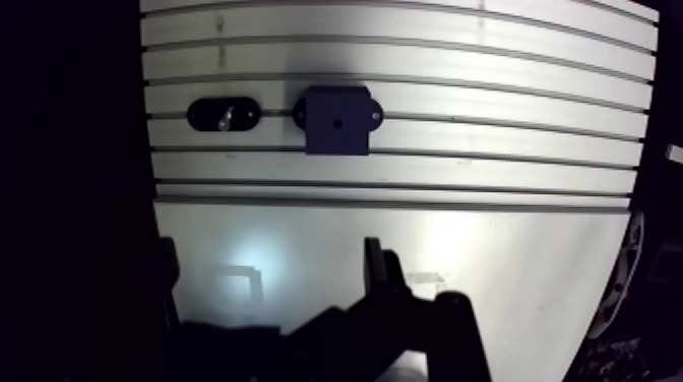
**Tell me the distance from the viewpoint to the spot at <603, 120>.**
49.4 cm

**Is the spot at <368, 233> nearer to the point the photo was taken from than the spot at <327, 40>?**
no

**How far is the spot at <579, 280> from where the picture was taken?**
59.0 cm

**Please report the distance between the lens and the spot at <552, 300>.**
60.6 cm

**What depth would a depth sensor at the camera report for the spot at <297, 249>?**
57.6 cm

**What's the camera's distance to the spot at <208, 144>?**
52.9 cm

